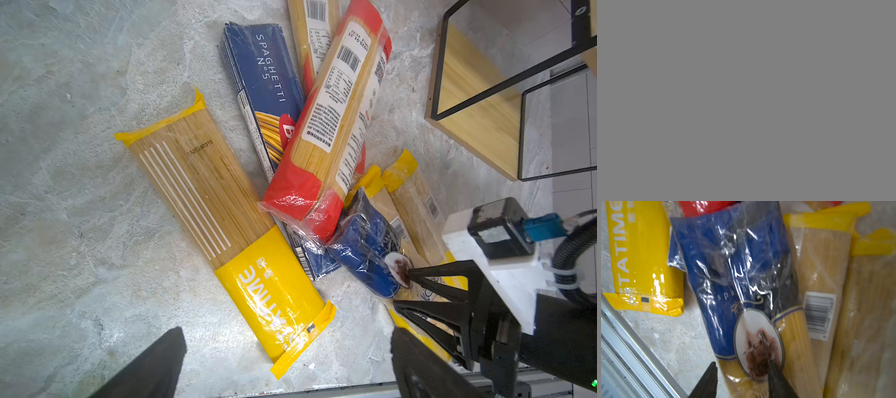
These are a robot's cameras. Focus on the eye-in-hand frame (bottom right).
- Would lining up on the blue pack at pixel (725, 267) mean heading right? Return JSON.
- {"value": false}
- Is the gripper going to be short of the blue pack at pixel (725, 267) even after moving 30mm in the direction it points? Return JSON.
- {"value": false}
